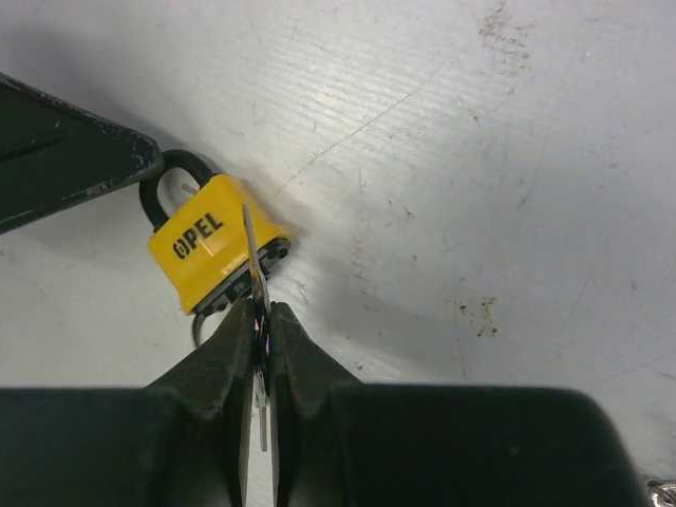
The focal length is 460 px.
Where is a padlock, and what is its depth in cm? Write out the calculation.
Position in the image: (196, 242)
Endpoints: (162, 267), (243, 186)
Size in the image = √((243 - 162)² + (267 - 186)²) = 115 px
True size ≈ 4.5 cm
Depth = focal length · true size / size in the image = 460 · 4.5 / 115 = 18.0 cm
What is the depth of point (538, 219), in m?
0.16
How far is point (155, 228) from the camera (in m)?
0.20
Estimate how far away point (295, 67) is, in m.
0.18
